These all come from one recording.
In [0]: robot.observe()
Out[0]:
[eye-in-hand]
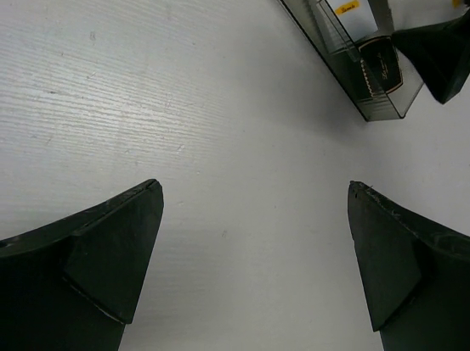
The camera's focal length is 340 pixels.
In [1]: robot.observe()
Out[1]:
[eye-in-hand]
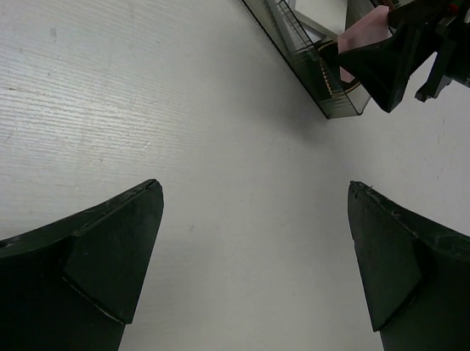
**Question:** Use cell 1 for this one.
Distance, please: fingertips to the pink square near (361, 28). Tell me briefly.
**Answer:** 25.0cm.

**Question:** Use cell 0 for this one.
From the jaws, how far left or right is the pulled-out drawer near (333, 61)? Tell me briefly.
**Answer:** Roughly 7.7cm right.

